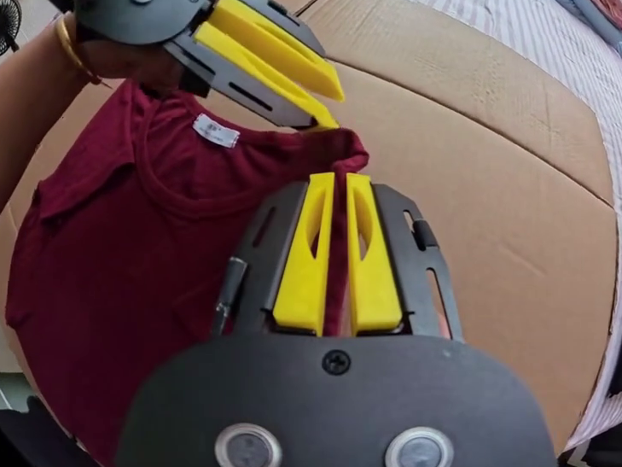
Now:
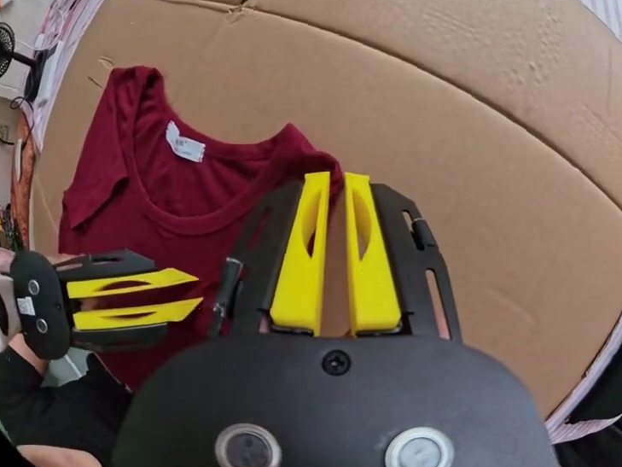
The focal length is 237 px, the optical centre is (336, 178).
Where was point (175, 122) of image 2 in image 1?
[206, 114]
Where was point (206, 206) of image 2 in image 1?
[233, 187]
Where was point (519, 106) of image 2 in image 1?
[484, 115]
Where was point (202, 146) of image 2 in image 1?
[236, 133]
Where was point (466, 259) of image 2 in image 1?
[476, 223]
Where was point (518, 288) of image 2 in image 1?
[523, 247]
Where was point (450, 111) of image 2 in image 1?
[438, 118]
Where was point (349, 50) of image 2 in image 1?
[362, 78]
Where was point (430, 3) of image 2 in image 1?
[414, 53]
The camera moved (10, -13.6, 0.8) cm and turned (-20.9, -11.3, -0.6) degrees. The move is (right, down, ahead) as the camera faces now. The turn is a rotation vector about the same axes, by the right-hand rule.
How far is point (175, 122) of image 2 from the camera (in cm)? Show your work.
In image 1: (206, 114)
Lens distortion: too large to triangulate
Estimated depth: about 29.9 cm
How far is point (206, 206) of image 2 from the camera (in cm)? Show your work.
In image 1: (233, 187)
Lens distortion: too large to triangulate
Estimated depth: about 28.8 cm
